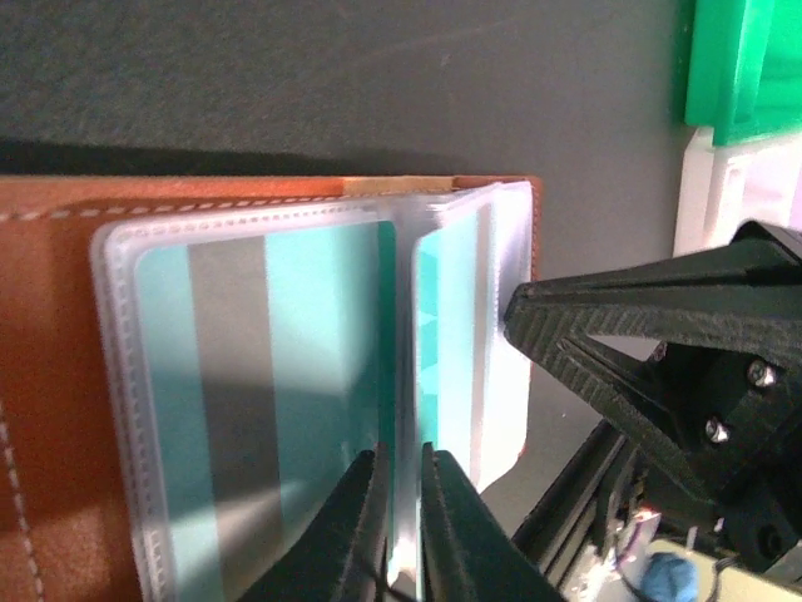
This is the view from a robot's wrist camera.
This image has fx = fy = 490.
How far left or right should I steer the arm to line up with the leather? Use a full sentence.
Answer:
Centering the tool tip on the leather calls for a sideways translation of 4.3cm left.
